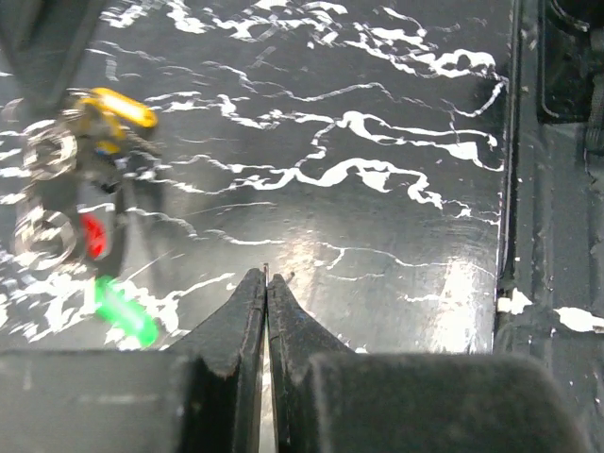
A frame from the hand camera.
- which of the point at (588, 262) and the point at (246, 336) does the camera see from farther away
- The point at (588, 262)
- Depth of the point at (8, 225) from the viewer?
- 29.5 cm
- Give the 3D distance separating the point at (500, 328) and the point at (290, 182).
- 15.7 cm
